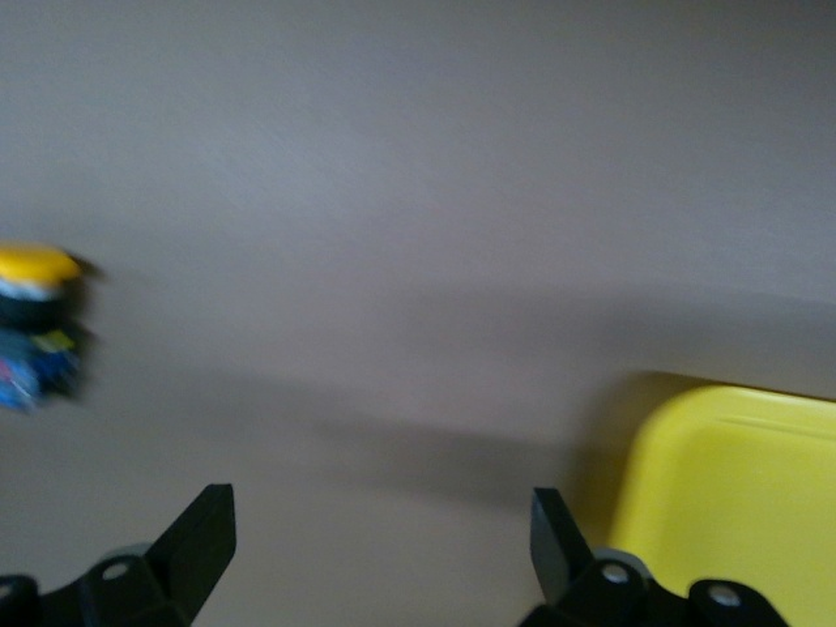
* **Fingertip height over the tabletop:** 0.098 m
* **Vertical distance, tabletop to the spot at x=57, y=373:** 0.015 m
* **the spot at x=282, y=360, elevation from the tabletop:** 0.000 m
